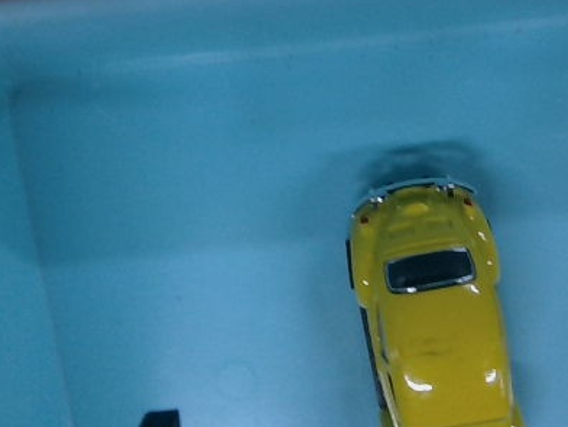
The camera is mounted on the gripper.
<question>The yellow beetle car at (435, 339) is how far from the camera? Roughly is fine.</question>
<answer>198 millimeters.</answer>
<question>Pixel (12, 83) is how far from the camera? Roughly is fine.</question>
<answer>227 millimeters.</answer>
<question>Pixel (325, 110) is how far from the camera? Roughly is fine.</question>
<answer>219 millimeters.</answer>
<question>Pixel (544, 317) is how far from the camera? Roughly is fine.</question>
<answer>227 millimeters.</answer>
